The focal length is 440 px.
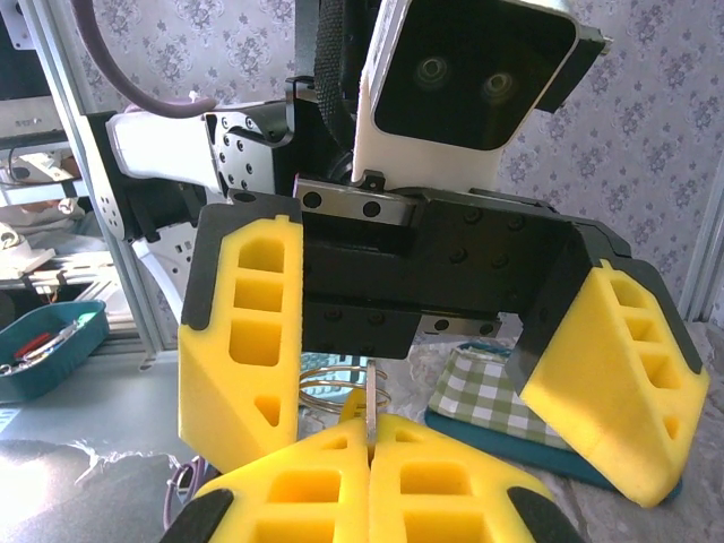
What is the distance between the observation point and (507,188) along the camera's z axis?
732mm

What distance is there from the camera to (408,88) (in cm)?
11.8

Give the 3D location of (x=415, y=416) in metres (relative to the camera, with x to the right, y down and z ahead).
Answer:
(0.075, 0.209, 0.635)

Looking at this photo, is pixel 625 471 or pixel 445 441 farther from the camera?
pixel 625 471

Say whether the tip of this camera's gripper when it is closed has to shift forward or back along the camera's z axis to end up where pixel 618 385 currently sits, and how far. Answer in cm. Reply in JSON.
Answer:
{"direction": "forward", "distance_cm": 2.4}

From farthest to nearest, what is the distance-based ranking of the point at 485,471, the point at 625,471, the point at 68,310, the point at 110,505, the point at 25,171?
the point at 68,310 > the point at 25,171 > the point at 110,505 > the point at 625,471 > the point at 485,471

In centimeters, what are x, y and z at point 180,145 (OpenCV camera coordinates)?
(-13.3, -9.2, 32.0)

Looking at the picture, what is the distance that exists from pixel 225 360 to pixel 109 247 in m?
0.752

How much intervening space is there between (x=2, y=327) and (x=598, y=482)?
4.460 feet

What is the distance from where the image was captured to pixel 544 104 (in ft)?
0.402

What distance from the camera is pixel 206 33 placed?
2.047ft

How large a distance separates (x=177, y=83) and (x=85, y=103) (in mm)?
141

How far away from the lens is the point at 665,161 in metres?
0.720

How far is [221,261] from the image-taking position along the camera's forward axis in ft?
0.335

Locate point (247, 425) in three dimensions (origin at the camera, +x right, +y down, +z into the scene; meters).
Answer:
(-0.022, 0.029, 0.083)

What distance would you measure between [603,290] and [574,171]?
67.7cm

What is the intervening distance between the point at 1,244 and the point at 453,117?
4.728 ft

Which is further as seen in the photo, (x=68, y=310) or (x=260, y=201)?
(x=68, y=310)

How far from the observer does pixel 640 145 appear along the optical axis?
70.7cm

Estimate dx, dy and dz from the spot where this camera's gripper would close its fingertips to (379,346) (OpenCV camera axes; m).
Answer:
(0.005, -0.007, 0.076)

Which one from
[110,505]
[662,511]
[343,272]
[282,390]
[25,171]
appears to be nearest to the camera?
[282,390]

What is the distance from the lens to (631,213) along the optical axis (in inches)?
29.85

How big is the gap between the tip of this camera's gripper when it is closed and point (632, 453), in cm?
7.0

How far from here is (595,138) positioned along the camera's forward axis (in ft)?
2.299

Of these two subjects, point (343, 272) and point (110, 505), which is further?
point (110, 505)

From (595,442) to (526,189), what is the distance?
0.672 m

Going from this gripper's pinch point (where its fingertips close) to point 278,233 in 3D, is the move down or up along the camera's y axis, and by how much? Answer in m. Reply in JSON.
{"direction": "up", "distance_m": 0.045}
